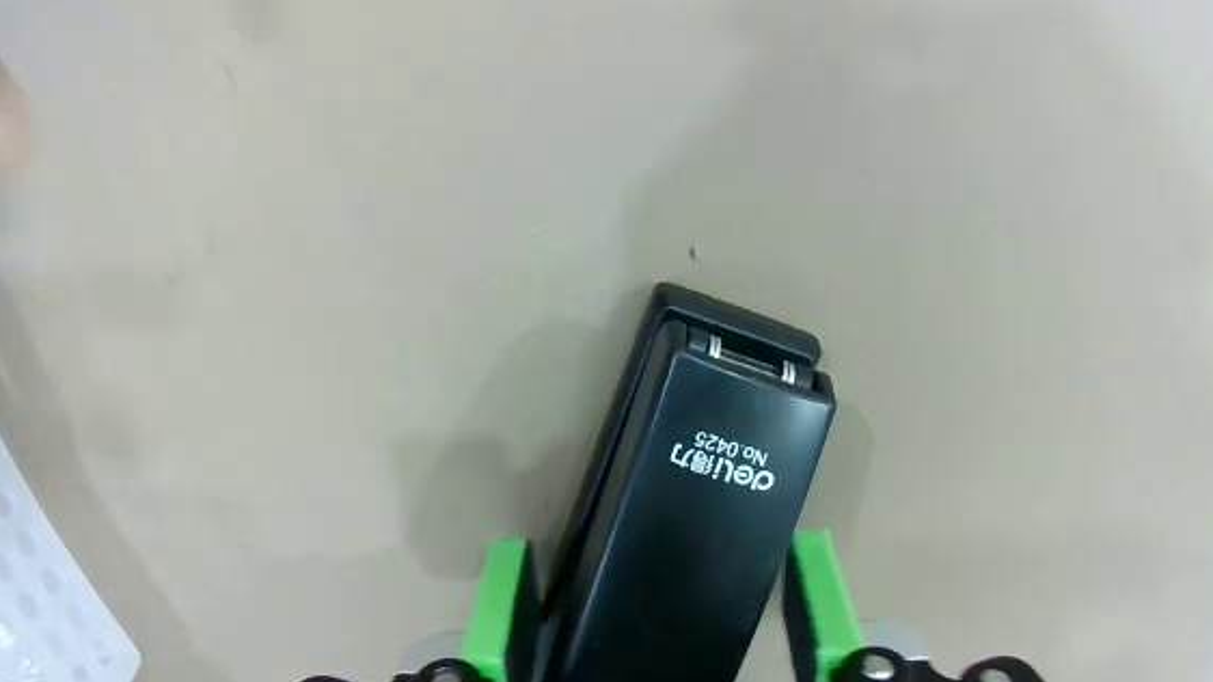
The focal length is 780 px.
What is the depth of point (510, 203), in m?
0.137
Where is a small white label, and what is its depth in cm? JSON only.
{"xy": [717, 458], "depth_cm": 11.5}
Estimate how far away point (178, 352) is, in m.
0.147
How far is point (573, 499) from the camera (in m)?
0.158
